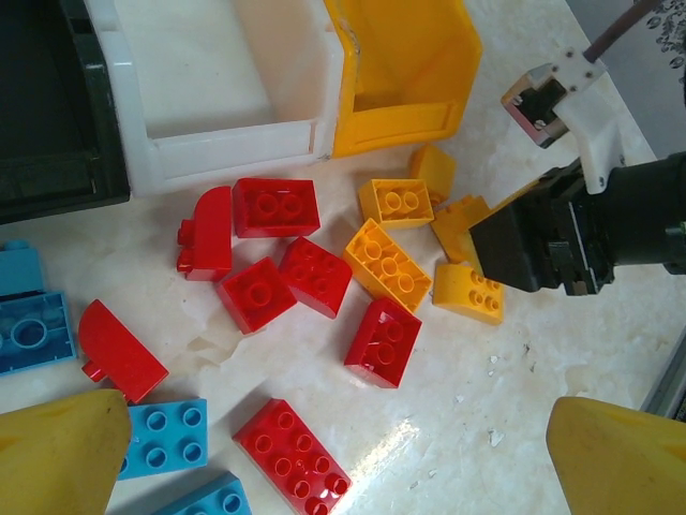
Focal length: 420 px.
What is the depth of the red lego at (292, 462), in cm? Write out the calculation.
Real span ≈ 3.1 cm
Opposite edges: (271, 481), (317, 441)
Apparent span = √((317 − 271)² + (481 − 441)²) = 61 px
Distance from the camera = focal length × real span ÷ apparent span = 420 × 3.1 ÷ 61 = 21.3 cm
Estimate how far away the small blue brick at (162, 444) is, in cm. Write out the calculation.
Real span ≈ 3.2 cm
Opposite edges: (158, 403), (165, 472)
Apparent span = √((165 − 158)² + (472 − 403)²) = 69 px
Distance from the camera = focal length × real span ÷ apparent span = 420 × 3.2 ÷ 69 = 19.5 cm
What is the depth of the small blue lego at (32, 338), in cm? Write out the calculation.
Real span ≈ 3.0 cm
Opposite edges: (25, 298), (38, 365)
Apparent span = √((38 − 25)² + (365 − 298)²) = 68 px
Distance from the camera = focal length × real span ÷ apparent span = 420 × 3.0 ÷ 68 = 18.5 cm
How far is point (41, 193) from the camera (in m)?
0.186
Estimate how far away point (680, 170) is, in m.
0.207
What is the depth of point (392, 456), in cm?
27.2
